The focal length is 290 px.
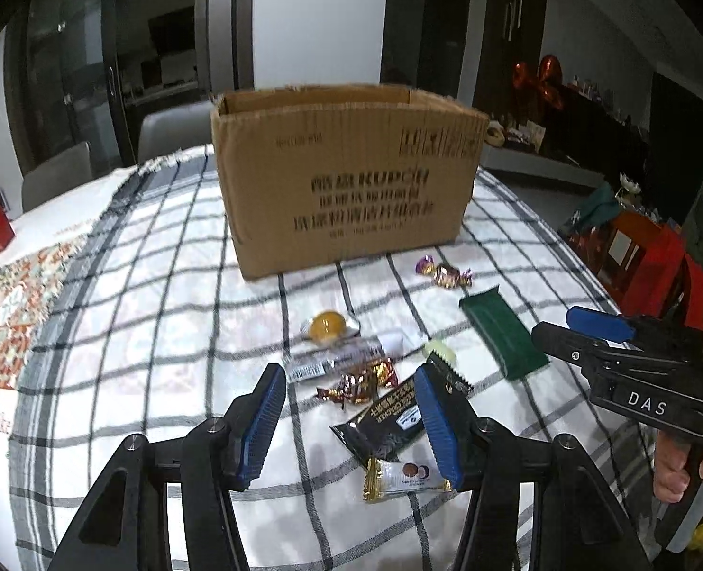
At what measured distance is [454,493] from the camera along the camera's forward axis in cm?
13.9

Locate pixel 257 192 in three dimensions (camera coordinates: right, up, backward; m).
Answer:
(-0.068, 0.068, -0.198)

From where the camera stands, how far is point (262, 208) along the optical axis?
20.9 cm

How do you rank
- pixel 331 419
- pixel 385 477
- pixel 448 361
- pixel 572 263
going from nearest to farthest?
pixel 385 477 → pixel 331 419 → pixel 448 361 → pixel 572 263

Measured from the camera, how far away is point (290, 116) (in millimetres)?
166

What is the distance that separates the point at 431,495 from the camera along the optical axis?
0.14 meters

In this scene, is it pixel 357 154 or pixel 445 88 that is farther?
pixel 445 88

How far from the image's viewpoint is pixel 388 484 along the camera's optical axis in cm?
13.7

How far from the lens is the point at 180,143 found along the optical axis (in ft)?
1.84

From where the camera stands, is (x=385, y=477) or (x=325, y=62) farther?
(x=325, y=62)

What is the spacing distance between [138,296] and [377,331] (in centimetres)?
23.9

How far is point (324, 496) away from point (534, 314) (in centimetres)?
24.4

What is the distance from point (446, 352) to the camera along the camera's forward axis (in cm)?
20.4

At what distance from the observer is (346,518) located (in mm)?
129

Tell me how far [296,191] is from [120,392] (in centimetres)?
21.6

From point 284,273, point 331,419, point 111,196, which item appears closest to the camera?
point 331,419

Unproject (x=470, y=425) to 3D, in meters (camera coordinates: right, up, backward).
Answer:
(0.037, -0.043, -0.077)

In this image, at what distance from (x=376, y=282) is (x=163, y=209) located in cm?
33.4

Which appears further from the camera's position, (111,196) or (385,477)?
(111,196)

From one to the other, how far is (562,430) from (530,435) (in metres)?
0.04

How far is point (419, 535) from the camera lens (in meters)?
0.12

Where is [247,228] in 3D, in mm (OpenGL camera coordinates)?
(-82, 46, -217)

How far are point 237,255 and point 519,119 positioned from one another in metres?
2.83
